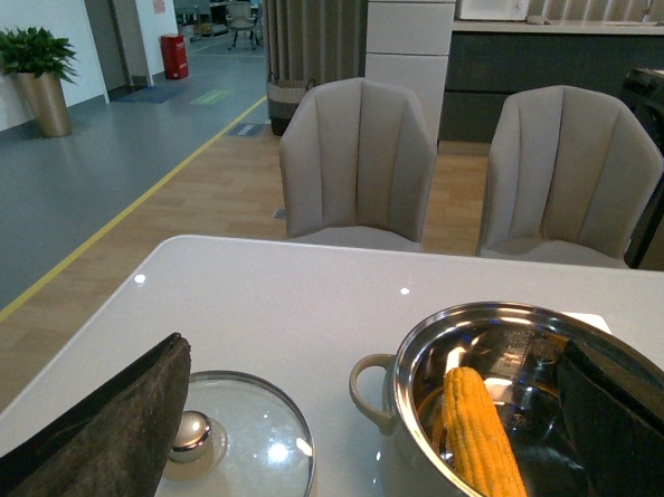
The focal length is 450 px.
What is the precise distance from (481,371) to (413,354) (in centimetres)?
9.7

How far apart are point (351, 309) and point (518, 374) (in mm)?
287

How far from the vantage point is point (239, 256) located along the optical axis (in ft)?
2.687

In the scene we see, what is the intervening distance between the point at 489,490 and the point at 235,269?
56.6cm

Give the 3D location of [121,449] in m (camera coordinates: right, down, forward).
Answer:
(-0.035, 0.033, 0.072)

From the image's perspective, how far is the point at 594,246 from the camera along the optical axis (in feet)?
4.762

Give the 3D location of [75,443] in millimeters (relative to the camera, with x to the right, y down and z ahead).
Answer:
(-38, 29, 64)

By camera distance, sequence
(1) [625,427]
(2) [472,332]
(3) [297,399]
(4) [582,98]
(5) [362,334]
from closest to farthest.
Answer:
1. (1) [625,427]
2. (2) [472,332]
3. (3) [297,399]
4. (5) [362,334]
5. (4) [582,98]

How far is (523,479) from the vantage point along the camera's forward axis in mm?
407

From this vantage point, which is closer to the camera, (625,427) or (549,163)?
(625,427)

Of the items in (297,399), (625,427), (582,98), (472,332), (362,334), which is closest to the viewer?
(625,427)

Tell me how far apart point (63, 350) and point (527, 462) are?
1.936 feet

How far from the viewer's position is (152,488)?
84 mm

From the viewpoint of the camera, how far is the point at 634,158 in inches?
51.59

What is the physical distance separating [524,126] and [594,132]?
0.213m

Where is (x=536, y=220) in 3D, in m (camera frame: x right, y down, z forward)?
(0.678, -0.093, 1.483)

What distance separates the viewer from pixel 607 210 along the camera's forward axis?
1395 millimetres

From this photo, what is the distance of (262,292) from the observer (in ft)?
2.385

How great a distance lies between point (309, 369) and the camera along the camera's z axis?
0.582 meters

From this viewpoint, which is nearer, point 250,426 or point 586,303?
point 250,426

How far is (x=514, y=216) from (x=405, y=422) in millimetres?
1256

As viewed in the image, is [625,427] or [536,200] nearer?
[625,427]

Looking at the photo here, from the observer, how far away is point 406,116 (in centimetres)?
138.2
